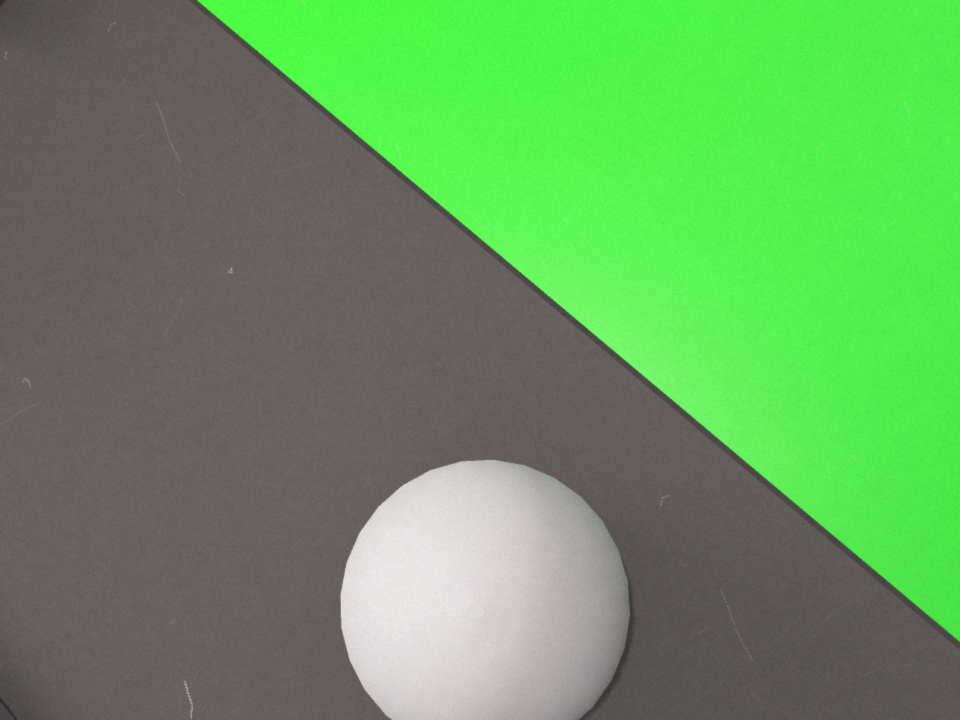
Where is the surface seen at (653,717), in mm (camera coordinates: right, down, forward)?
(45, 93, 320)

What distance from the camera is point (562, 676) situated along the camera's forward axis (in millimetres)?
265

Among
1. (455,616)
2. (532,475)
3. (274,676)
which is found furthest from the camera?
(274,676)

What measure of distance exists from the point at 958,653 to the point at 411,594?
150 mm

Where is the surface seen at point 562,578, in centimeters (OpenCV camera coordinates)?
(1.8, 4.7, 26.6)

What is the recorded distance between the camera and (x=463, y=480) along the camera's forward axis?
27.9 centimetres

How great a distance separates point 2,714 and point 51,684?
0.014 meters

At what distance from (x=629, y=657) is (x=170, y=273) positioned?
0.164 m

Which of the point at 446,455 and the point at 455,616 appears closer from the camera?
the point at 455,616

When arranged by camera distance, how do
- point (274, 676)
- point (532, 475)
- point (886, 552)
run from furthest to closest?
point (886, 552) → point (274, 676) → point (532, 475)

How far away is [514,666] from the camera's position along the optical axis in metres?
0.261

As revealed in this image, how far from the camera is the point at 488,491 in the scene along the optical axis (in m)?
0.275

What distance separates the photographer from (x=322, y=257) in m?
0.345

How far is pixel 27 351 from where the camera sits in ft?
1.136

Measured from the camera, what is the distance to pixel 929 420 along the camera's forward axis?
1.258m

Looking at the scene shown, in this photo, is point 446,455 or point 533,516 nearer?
point 533,516

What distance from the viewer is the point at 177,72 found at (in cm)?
35.6

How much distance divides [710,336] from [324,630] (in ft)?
3.287

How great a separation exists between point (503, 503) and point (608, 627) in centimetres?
3.6

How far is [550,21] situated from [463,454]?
43.05 inches

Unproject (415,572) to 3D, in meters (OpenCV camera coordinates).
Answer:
(-0.014, 0.046, 0.266)

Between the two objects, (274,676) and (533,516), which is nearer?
(533,516)

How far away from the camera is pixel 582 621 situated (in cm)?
26.7
